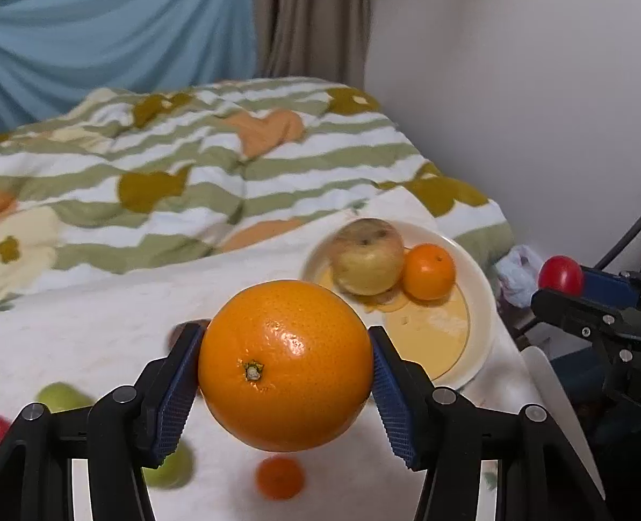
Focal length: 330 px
The spot at (136, 230) sits deeper in the scene than the spot at (338, 383), by 494 mm.
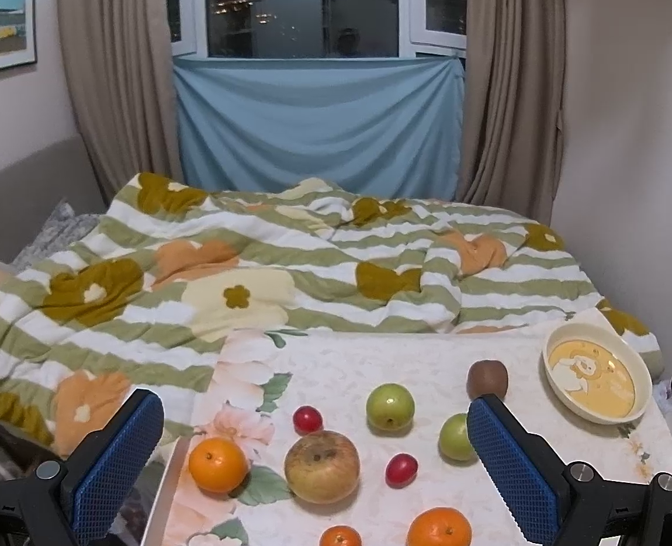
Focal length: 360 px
The spot at (352, 67) sits deeper in the scene than the spot at (126, 359), by 680 mm.
